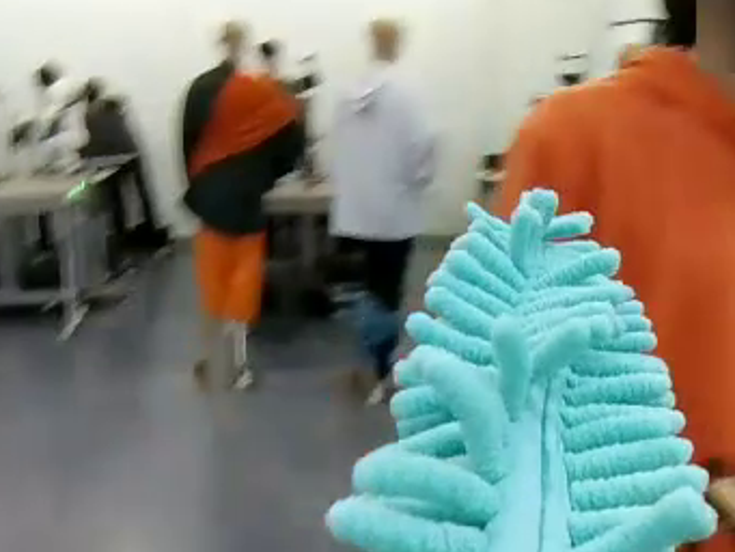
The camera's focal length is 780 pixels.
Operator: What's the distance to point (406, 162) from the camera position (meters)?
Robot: 3.073
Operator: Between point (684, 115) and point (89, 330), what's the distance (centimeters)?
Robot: 403.8
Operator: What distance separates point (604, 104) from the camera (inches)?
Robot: 26.8
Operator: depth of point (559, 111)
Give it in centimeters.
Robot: 69.2
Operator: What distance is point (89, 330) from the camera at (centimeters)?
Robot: 422.4
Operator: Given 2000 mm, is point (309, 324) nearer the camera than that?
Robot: no
